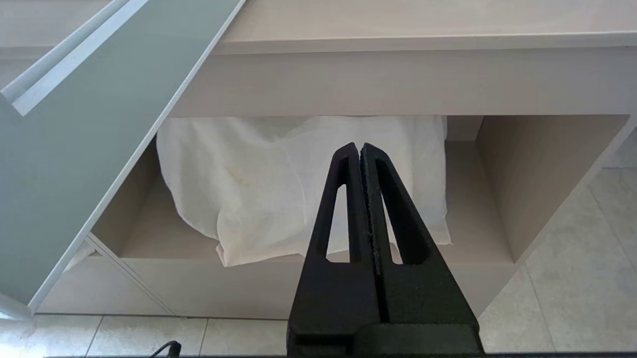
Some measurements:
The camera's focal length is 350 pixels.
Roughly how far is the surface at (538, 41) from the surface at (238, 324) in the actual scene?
Just about 1029 millimetres.

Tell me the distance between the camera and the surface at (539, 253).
Close to 1103 millimetres.

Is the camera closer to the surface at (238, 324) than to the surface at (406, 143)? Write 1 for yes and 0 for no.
0

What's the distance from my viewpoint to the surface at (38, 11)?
That's 399 millimetres.

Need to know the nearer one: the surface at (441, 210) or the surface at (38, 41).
The surface at (38, 41) is the nearer one.

